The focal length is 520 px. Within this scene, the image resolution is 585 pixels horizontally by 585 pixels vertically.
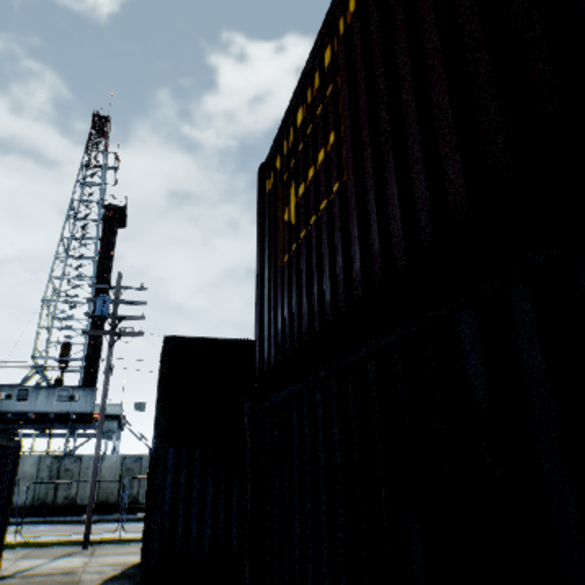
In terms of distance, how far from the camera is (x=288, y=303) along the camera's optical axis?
510cm

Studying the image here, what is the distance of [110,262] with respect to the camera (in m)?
47.2

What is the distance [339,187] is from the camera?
3.87 meters

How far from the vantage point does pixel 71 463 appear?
112 feet

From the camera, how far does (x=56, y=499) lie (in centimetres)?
3332

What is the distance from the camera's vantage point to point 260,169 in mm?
6755

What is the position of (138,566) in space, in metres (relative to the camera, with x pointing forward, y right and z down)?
(15.00, -4.18, 7.28)

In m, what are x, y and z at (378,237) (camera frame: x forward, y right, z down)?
(3.13, 0.52, -0.35)

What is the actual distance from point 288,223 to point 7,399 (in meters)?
38.0

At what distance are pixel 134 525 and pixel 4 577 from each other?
1642 centimetres

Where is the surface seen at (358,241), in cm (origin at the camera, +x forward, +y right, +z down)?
(343, 44, -36)

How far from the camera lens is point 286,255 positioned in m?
5.29

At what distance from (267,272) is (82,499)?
1295 inches

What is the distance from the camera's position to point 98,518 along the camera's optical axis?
31.0 metres

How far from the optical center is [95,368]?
44.3 meters
